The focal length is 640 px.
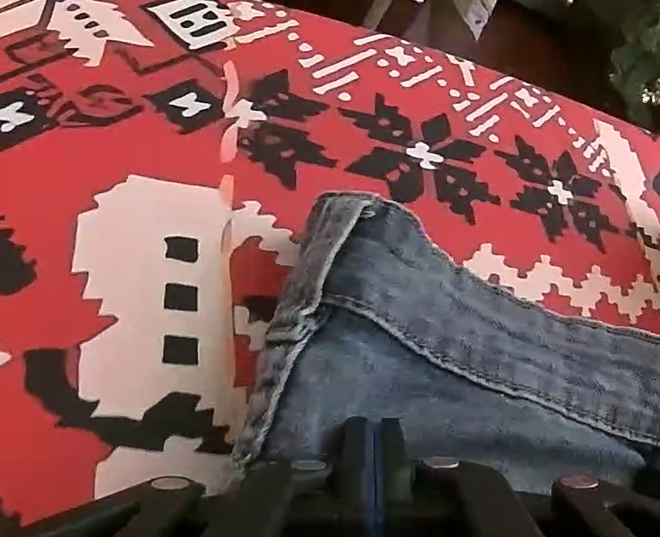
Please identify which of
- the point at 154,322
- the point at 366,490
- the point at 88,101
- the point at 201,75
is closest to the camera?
the point at 366,490

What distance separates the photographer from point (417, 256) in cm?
18.7

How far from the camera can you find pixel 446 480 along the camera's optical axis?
10.1 cm

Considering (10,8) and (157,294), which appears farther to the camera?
(10,8)

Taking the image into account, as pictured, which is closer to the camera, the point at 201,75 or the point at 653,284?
the point at 201,75

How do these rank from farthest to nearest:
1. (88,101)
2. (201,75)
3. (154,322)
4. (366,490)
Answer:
(201,75)
(88,101)
(154,322)
(366,490)

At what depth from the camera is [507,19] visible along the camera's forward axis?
143.5 cm

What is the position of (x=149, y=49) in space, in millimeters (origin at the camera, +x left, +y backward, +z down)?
(74, -239, -88)

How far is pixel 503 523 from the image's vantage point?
0.081 metres

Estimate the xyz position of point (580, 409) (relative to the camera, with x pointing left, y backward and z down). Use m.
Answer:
(-0.081, -0.191, 0.046)

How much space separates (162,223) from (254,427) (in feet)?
0.271

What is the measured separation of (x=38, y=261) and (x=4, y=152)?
4.3 centimetres

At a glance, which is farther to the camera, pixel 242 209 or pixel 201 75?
pixel 201 75

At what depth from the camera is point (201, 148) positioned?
22.5 centimetres

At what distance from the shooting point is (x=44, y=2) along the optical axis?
22.8 centimetres

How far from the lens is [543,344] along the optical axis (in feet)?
0.650

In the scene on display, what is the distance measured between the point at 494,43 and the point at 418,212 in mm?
1249

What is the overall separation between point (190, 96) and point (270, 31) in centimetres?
6.3

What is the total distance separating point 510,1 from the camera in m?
1.474

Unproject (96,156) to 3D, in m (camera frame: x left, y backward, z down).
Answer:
(0.080, -0.204, -0.038)

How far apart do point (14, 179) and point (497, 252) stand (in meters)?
0.190

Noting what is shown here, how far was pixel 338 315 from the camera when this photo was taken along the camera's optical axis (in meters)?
0.167

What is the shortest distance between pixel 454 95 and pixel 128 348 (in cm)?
21.0
